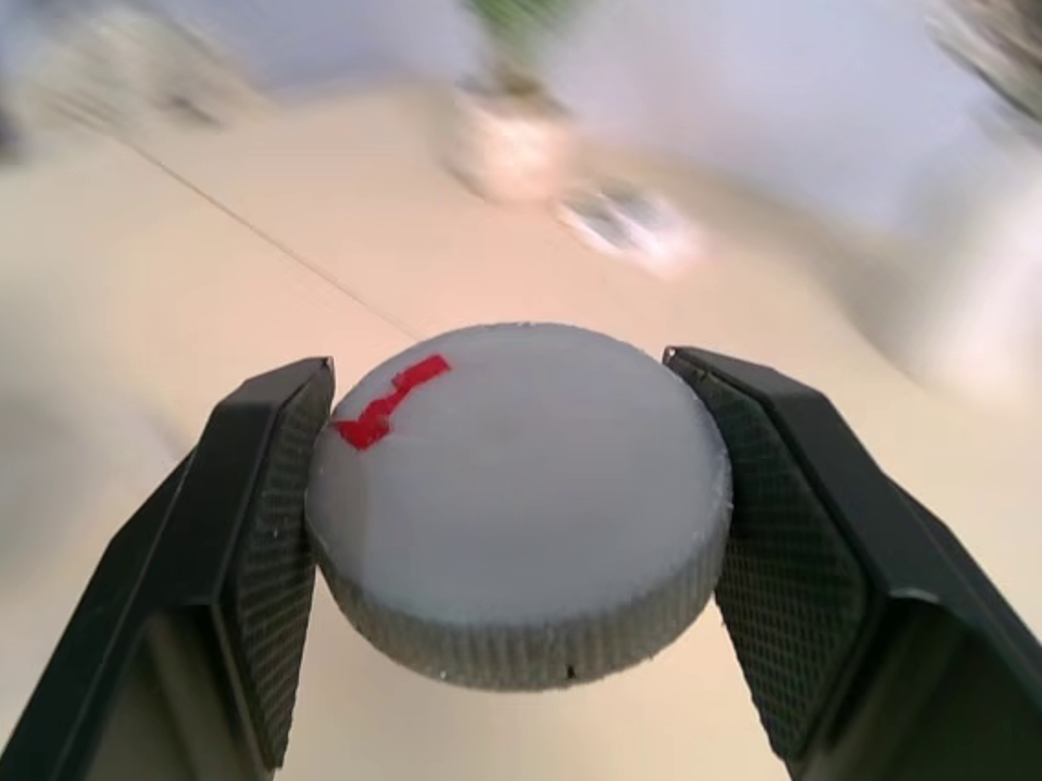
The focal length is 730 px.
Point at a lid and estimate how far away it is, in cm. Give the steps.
Position in the image: (521, 495)
Opposite edges: (307, 506), (731, 506)
Apparent span = 731 - 307 = 424 px
Actual span ~ 4.5 cm
Distance from the camera = focal length * actual span / apparent span = 730 * 4.5 / 424 = 7.7 cm
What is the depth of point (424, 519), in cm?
7.4
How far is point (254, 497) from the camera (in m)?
0.067
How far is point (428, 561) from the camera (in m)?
0.070
